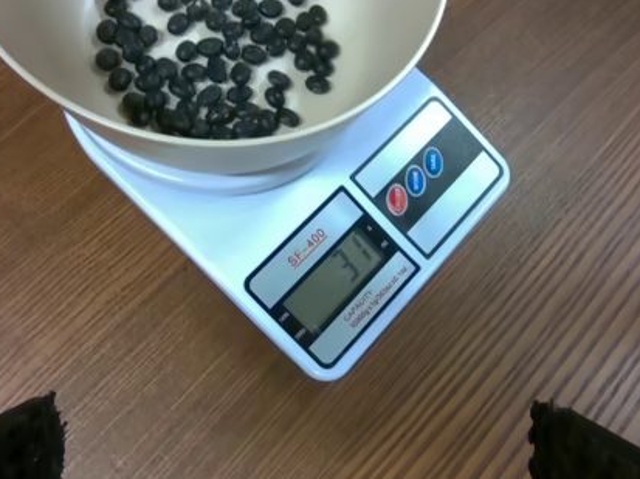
In the pointing direction, the distance still to close between the jaws and the white scale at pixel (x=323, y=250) is 14.0 centimeters.
The lateral offset of the white scale from the gripper fingertips is 0.7 centimeters right.
The off-center distance of the bowl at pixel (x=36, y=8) from the gripper centerline is 10.5 centimeters left.
To be level with the bowl, the gripper must still advance 14.3 centimeters.
